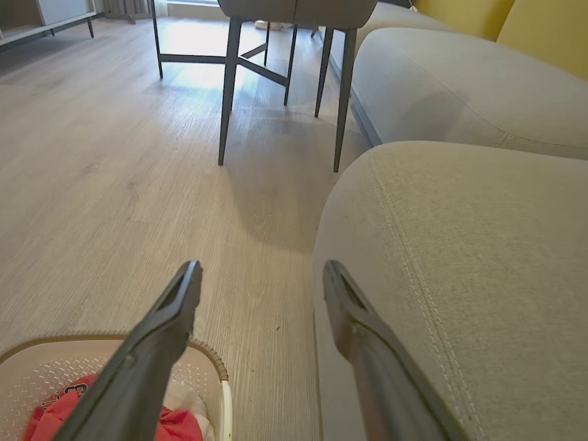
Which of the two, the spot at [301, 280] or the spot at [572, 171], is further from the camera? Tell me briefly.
The spot at [301, 280] is further away.
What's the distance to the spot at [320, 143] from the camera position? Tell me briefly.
I'd estimate 45.9 inches.
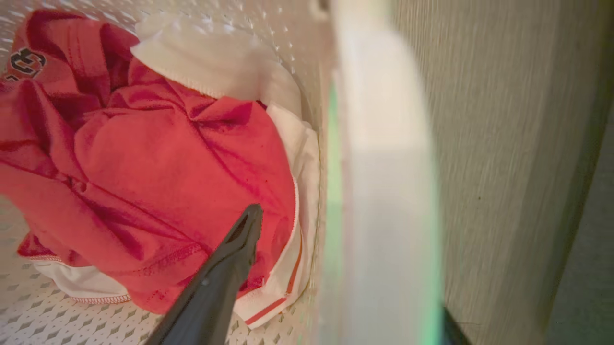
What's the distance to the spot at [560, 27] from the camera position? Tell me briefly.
I'd estimate 5.9 inches.
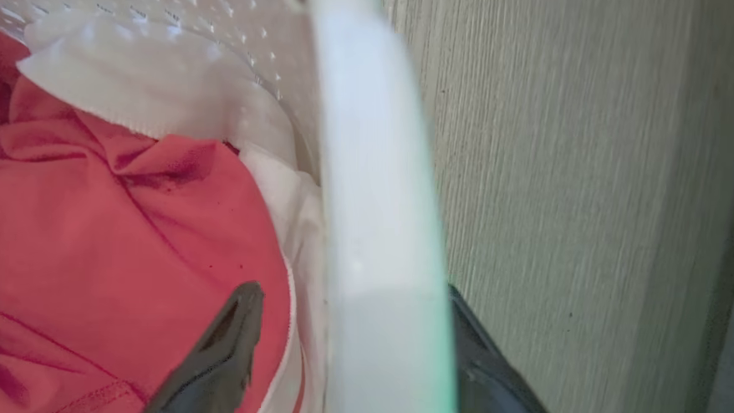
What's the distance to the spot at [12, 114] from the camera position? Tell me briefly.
I'd estimate 6.0 inches.
